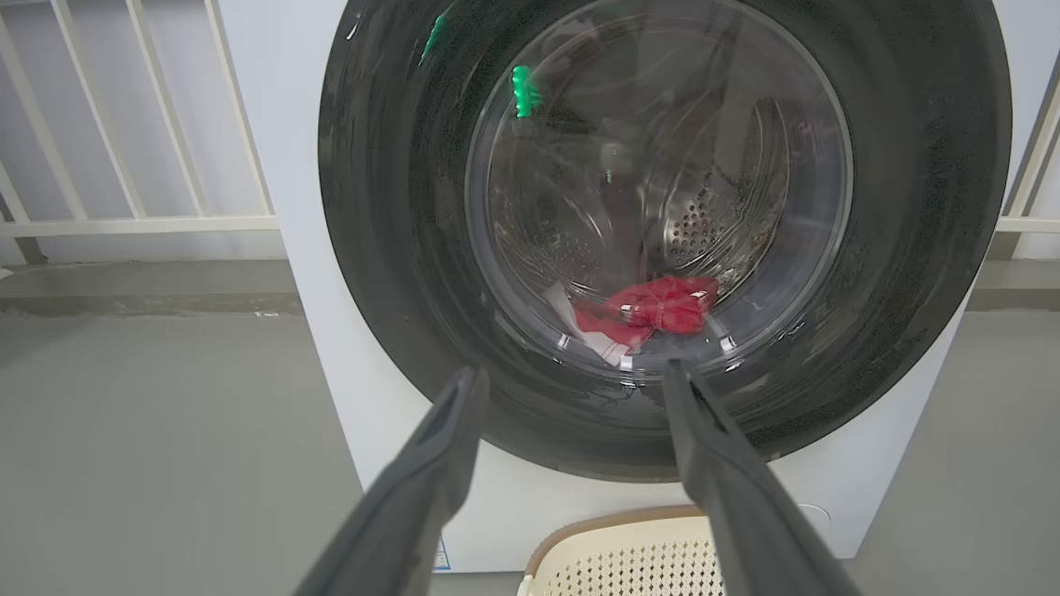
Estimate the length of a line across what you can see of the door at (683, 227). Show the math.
Real size ≈ 45.4 cm
Endpoints: (328, 227), (994, 227)
Apparent size = 994 − 328 = 666 px
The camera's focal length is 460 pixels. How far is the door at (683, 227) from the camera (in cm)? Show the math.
Distance = focal length × real size ÷ apparent size = 460 × 45.4 ÷ 666 = 31.4 cm
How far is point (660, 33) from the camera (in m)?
0.302
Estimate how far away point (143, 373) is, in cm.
87.9
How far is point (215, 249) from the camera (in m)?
1.151
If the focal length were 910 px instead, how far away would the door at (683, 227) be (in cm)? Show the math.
Distance = focal length × real size ÷ apparent size = 910 × 45.4 ÷ 666 = 62.0 cm
